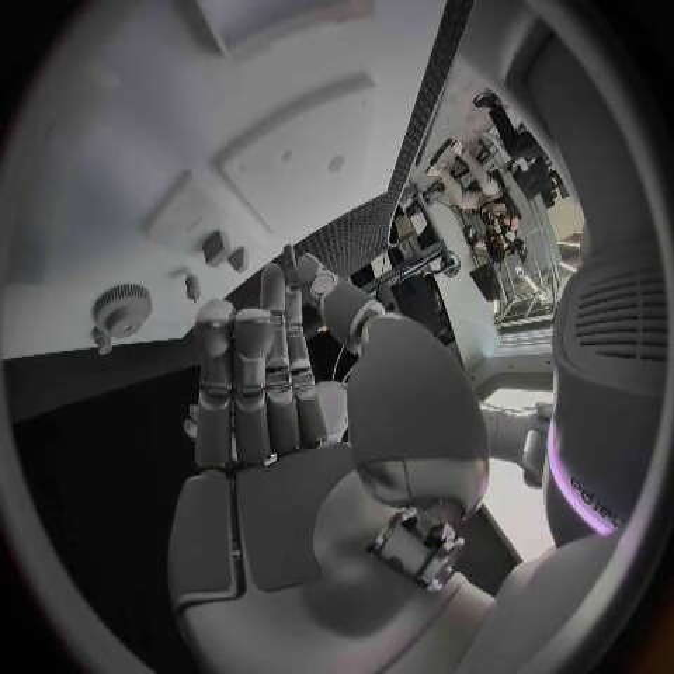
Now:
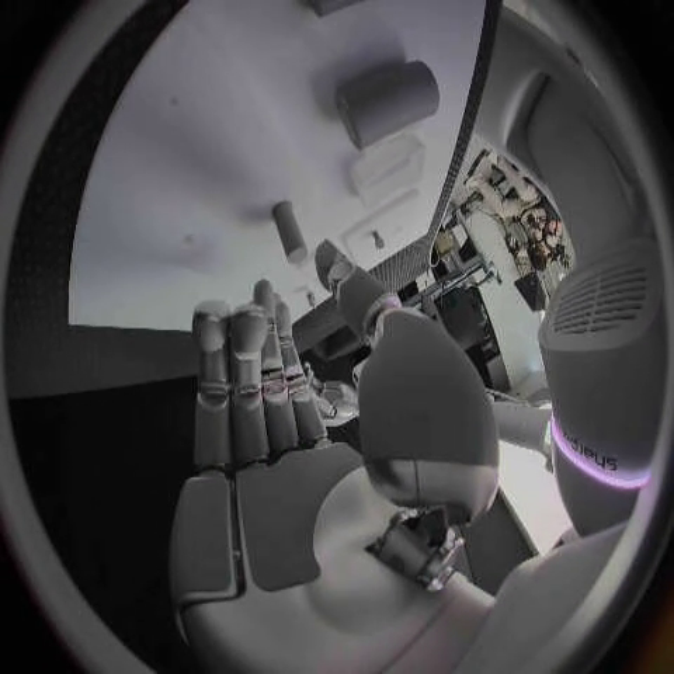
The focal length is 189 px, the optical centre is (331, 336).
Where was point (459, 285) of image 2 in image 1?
[417, 273]
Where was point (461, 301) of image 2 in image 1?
[418, 288]
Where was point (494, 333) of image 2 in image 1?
[449, 320]
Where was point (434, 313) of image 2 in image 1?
[391, 301]
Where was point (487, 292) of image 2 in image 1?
[443, 280]
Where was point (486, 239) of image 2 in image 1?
[445, 229]
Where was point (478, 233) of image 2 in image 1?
[437, 222]
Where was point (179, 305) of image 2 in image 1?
out of view
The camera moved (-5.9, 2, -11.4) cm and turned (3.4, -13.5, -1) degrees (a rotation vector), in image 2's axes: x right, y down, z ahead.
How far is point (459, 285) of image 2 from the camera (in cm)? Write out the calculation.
In image 1: (417, 273)
Lens distortion: too large to triangulate
Depth by eye ≈ 99.4 cm
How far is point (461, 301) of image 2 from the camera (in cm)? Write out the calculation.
In image 1: (418, 288)
Lens distortion: too large to triangulate
Depth by eye ≈ 96.6 cm
